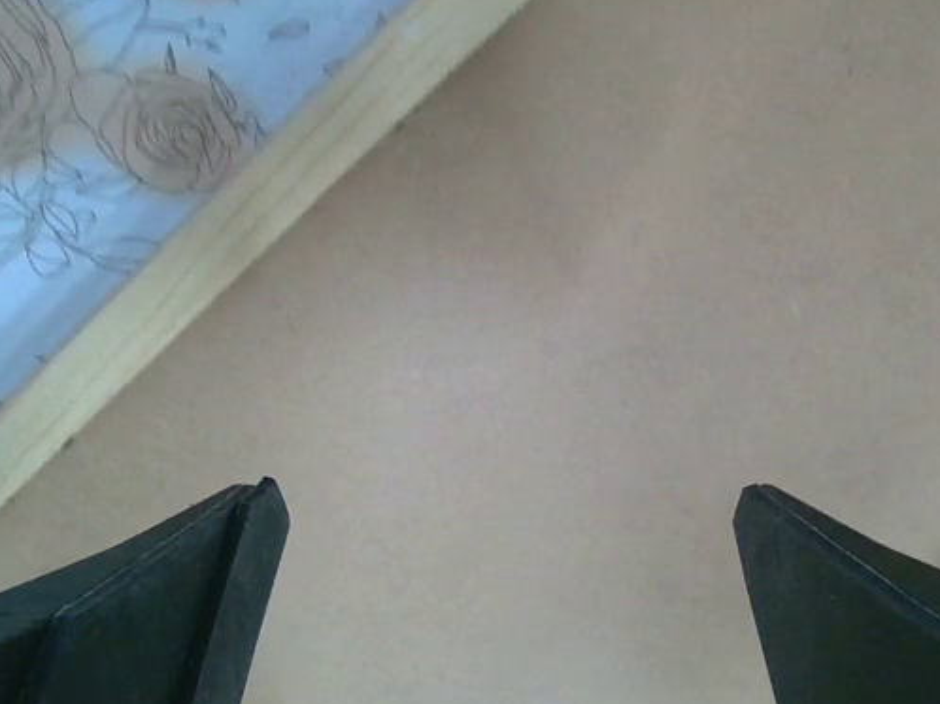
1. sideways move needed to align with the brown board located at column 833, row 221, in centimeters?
Maybe 9.0 cm right.
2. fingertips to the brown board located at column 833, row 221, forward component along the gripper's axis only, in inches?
About 3.9 in.
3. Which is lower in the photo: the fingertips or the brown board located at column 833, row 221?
The fingertips are lower in the photo.
